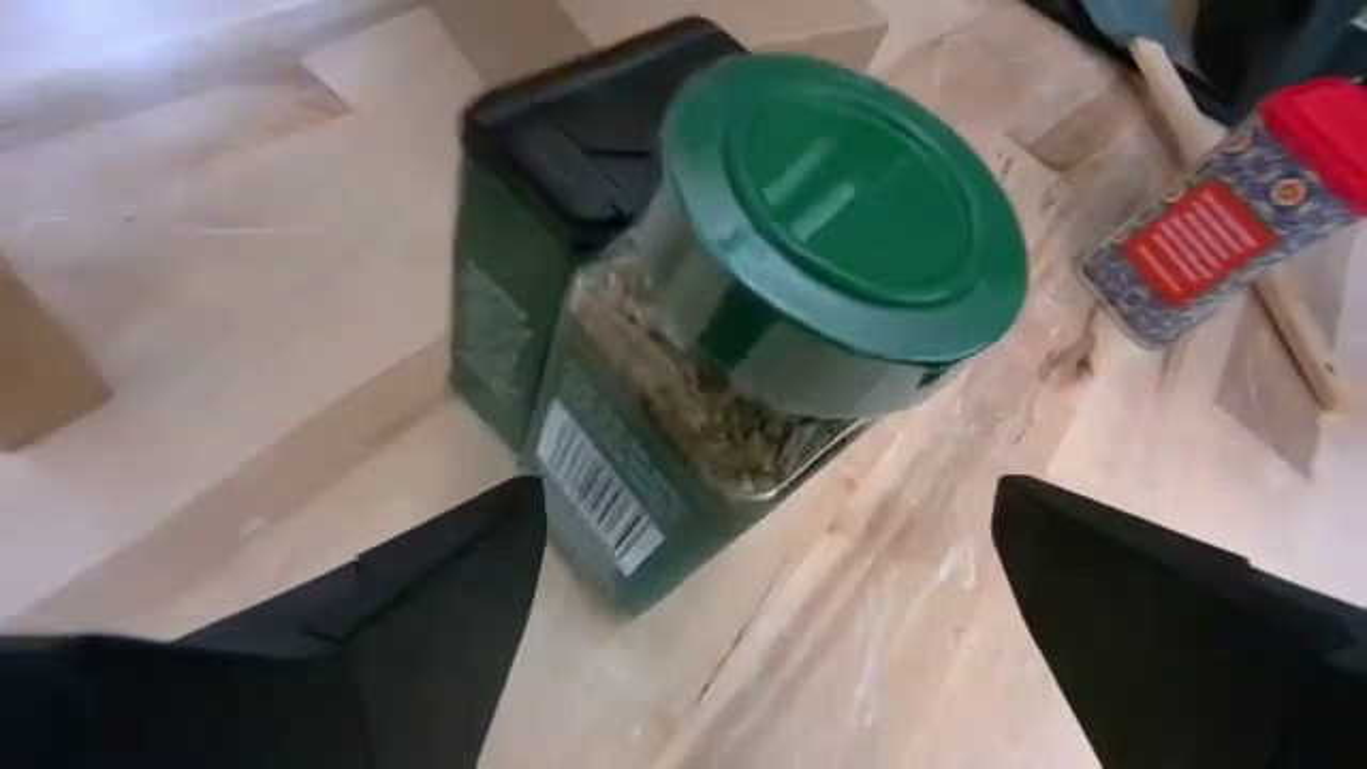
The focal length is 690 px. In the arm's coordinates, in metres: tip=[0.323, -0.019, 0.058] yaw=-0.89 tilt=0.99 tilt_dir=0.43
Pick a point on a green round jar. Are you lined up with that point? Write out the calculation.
Green round jar: at (827, 244)
Where the gripper would land if lowered straight down: (754, 513)
Gap right in the image ≈ -0.011 m (as if seen from straight overhead; perspective puts the point's pixel right of the landing spot)
Gap up in the image ≈ 0.013 m
Image right, in the arm's axes = (cos(yaw), sin(yaw)) = (cos(-0.89), sin(-0.89)) = (0.629, -0.777)
Image up, in the arm's axes = (-sin(yaw), cos(yaw)) = (0.777, 0.629)
Move = gap right · image right + gap up · image up = -0.011 · (0.629, -0.777) + 0.013 · (0.777, 0.629) = (0.003, 0.017) m
Target = tip + move = (0.323, -0.019) + (0.003, 0.017) = (0.326, -0.002) m
Distance to move = √(0.003² + 0.017²) = 0.017 m
Lined up (within 0.02 m)? 0.017 < 0.02, so yes
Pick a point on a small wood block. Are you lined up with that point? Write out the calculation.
Small wood block: at (54, 387)
Where the gripper would land if lowered straight down: (754, 513)
Gap right in the image ≈ -0.123 m
Gap up in the image ≈ 0.029 m
Image right, in the arm's axes = (cos(yaw), sin(yaw)) = (cos(-0.89), sin(-0.89)) = (0.629, -0.777)
Image up, in the arm's axes = (-sin(yaw), cos(yaw)) = (0.777, 0.629)
Move = gap right · image right + gap up · image up = -0.123 · (0.629, -0.777) + 0.029 · (0.777, 0.629) = (-0.055, 0.114) m
Target = tip + move = (0.323, -0.019) + (-0.055, 0.114) = (0.268, 0.095) m
Distance to move = √((-0.055)² + 0.114²) = 0.127 m
Lined up (within 0.02 m)? 0.127 ≥ 0.02, so no
